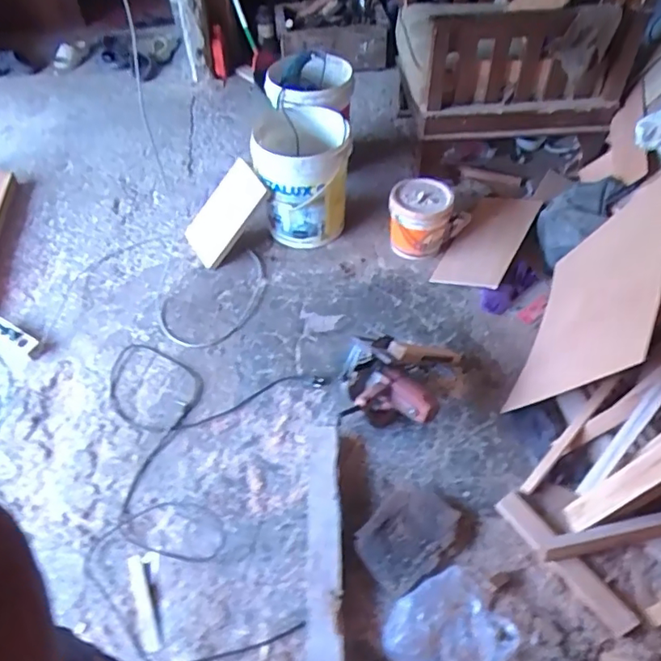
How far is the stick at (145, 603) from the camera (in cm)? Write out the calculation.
Edge pixels: (142, 556), (147, 653)
Physical span ~ 21.0 cm
Span in the image = sqrt((147 - 142)**2 + (653 - 556)**2) = 97 px
Focal length ~ 560 px
Depth = focal length * physical span / span in the image = 560 * 21.0 / 97 = 121.2 cm
